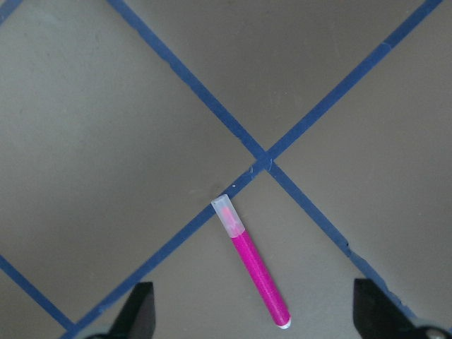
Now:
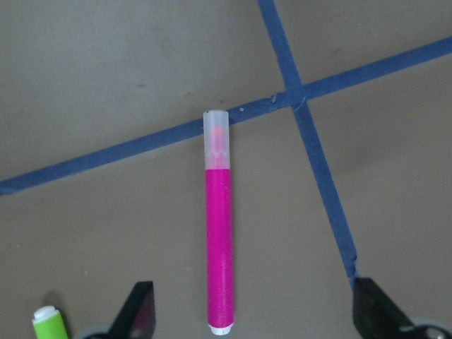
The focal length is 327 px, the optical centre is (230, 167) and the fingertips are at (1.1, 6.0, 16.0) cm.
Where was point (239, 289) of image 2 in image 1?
[285, 295]
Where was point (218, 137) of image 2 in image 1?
[228, 214]
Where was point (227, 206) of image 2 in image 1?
[255, 255]
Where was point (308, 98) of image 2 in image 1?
[273, 158]
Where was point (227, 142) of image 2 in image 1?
[235, 213]
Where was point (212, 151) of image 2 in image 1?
[229, 225]
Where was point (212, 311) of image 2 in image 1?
[275, 316]
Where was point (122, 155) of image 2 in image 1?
[170, 250]
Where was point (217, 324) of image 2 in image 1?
[281, 323]
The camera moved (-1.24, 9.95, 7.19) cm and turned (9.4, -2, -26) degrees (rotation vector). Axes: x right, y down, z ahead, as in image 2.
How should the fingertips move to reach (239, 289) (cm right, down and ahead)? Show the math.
Same point in image 1: (285, 295)
Lens distortion: small
Without the rotation = (285, 295) rotated by (-9.4, 2, 26) degrees = (222, 376)
Disparity in y = 376 - 289 = 87 px
Pixels from centre = 376 - 167 = 209 px
Depth = (focal length * move down - pixels from centre * move ahead) / disparity = (327 * 9.95 - 209 * 7.19) / 87 = (3253.65 - 1502.71) / 87 = 1750.94 / 87 = 20.1 cm
Right of the camera = (x - centre x) * depth / focal length = (239 - 230) * 20.1 / 327 = 0.6 cm
Down from the camera = (y - centre y) * depth / focal length = (289 - 167) * 20.1 / 327 = 7.5 cm
Offset = (right, down, depth) - fingertips = (0.6, 7.5, 20.1) - (1.1, 6.0, 16.0) = (-0.5, 1.5, 4.1) cm
Between the fingers? no
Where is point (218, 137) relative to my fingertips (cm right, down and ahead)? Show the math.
Same point in image 1: (228, 214)
Lens distortion: small
Without the rotation = (228, 214) rotated by (-9.4, 2, 26) degrees = (206, 265)
Disparity in y = 265 - 137 = 128 px
Pixels from centre = 265 - 167 = 98 px
Depth = (focal length * move down - pixels from centre * move ahead) / disparity = (327 * 9.95 - 98 * 7.19) / 128 = (3253.65 - 704.62) / 128 = 2549.03 / 128 = 19.9 cm
Right of the camera = (x - centre x) * depth / focal length = (218 - 230) * 19.9 / 327 = -0.7 cm
Down from the camera = (y - centre y) * depth / focal length = (137 - 167) * 19.9 / 327 = -1.8 cm
Offset = (right, down, depth) - fingertips = (-0.7, -1.8, 19.9) - (1.1, 6.0, 16.0) = (-1.8, -7.8, 3.9) cm
Between the fingers? no
